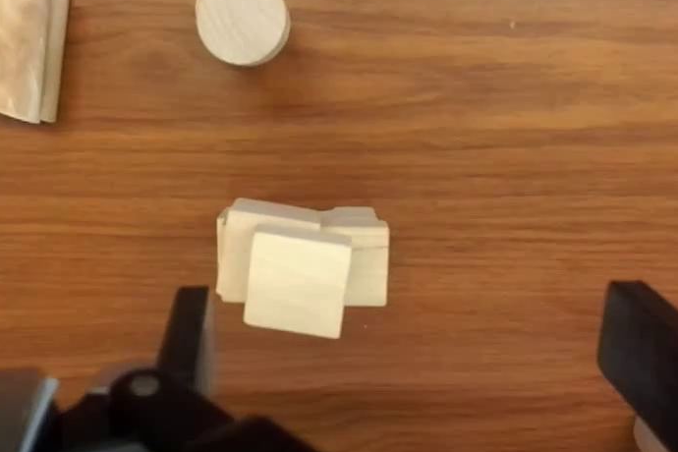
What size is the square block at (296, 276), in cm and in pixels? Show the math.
Physical size ≈ 3.4 cm
Edges: (289, 330), (304, 229)
Apparent size = √((304 − 289)² + (330 − 229)²) = 102 px
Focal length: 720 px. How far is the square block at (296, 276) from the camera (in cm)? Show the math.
Distance = focal length × physical size ÷ apparent size = 720 × 3.4 ÷ 102 = 24.0 cm
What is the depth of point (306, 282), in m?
0.24
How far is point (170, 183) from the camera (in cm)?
30.8
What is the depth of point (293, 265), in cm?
23.5
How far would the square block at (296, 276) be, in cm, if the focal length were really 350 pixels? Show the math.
Distance = focal length × physical size ÷ apparent size = 350 × 3.4 ÷ 102 = 11.7 cm
